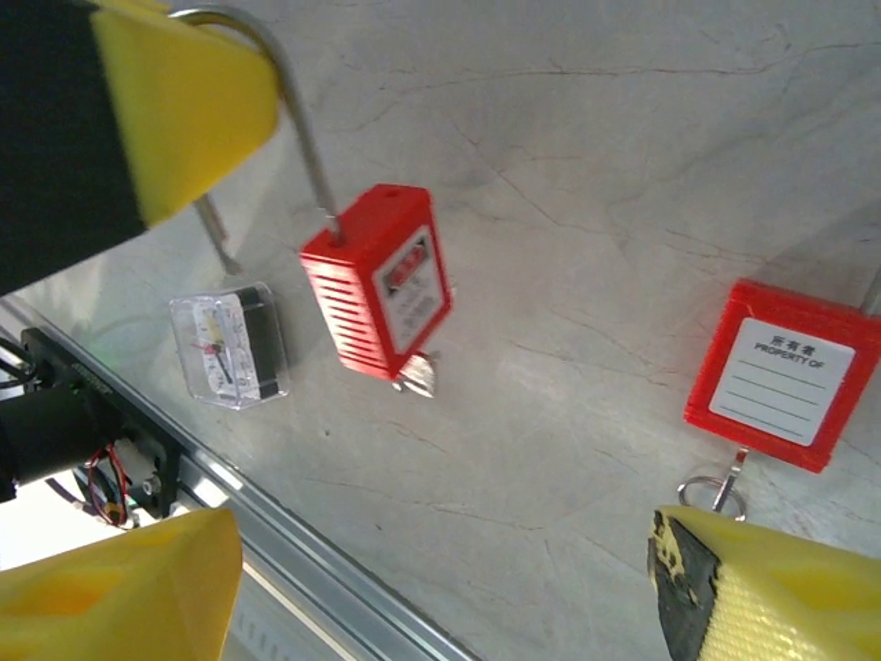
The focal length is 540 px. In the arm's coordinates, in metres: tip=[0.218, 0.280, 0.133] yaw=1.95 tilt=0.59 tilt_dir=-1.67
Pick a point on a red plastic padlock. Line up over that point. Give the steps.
Red plastic padlock: at (379, 282)
Where the gripper would land: (613, 369)
Offset right in the picture ≈ -0.044 m
Offset up in the picture ≈ 0.037 m
Picture right, in the arm's axes = (cos(yaw), sin(yaw)) = (cos(1.95), sin(1.95)) = (-0.370, 0.929)
Picture up, in the arm's axes = (-sin(yaw), cos(yaw)) = (-0.929, -0.370)
Move = offset right * picture right + offset up * picture up = -0.044 * (-0.370, 0.929) + 0.037 * (-0.929, -0.370) = (-0.018, -0.055) m
New position = tip + move = (0.218, 0.280) + (-0.018, -0.055) = (0.200, 0.225) m
Distance to move = sqrt((-0.018)^2 + (-0.055)^2) = 0.058 m
Already lined up (within 0.02 m)? 0.058 >= 0.02, so no
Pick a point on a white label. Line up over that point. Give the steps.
White label: at (785, 373)
Where the gripper would land: (613, 369)
Offset right in the picture ≈ 0.052 m
Offset up in the picture ≈ 0.011 m
Picture right, in the arm's axes = (cos(yaw), sin(yaw)) = (cos(1.95), sin(1.95)) = (-0.370, 0.929)
Picture up, in the arm's axes = (-sin(yaw), cos(yaw)) = (-0.929, -0.370)
Move = offset right * picture right + offset up * picture up = 0.052 * (-0.370, 0.929) + 0.011 * (-0.929, -0.370) = (-0.029, 0.044) m
New position = tip + move = (0.218, 0.280) + (-0.029, 0.044) = (0.189, 0.324) m
Distance to move = sqrt((-0.029)^2 + 0.044^2) = 0.053 m
Already lined up (within 0.02 m)? 0.053 >= 0.02, so no
